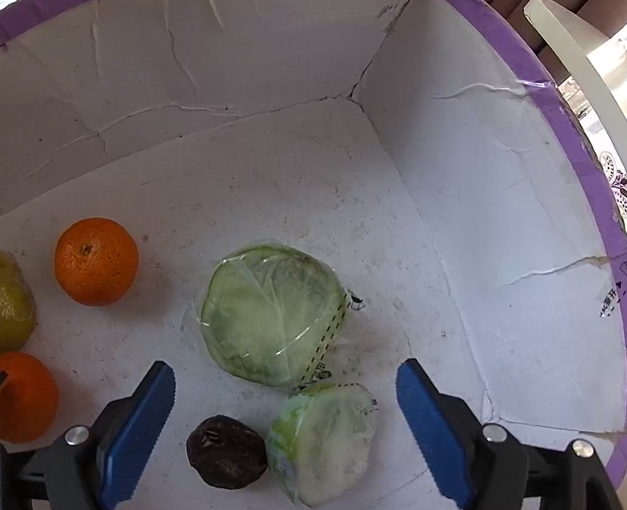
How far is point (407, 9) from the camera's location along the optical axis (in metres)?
0.14

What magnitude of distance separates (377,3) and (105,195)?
6.72 inches

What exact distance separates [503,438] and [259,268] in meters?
0.10

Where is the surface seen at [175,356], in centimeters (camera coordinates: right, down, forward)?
(-6.6, 4.8, 14.8)

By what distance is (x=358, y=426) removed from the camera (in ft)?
0.45

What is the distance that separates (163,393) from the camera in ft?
0.32

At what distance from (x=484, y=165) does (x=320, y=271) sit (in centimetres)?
10.1

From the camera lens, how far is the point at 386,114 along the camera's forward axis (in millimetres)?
195

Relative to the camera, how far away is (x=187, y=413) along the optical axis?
0.469 ft

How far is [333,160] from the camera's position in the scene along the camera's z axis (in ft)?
0.64

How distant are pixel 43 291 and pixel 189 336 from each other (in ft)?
0.28

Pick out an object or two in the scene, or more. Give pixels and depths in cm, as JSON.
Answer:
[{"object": "orange", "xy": [21, 393], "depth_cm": 9.5}, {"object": "larger wrapped cabbage", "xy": [272, 313], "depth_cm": 12.3}, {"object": "dark round fruit", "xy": [226, 452], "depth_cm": 12.1}]

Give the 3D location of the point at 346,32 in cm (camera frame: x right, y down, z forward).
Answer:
(1.9, -11.4, 14.8)

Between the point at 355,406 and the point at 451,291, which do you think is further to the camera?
the point at 451,291

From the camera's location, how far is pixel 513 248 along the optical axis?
0.15 metres

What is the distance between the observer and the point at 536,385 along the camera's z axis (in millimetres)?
155

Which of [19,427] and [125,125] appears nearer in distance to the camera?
[19,427]

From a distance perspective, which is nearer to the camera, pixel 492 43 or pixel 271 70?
pixel 492 43
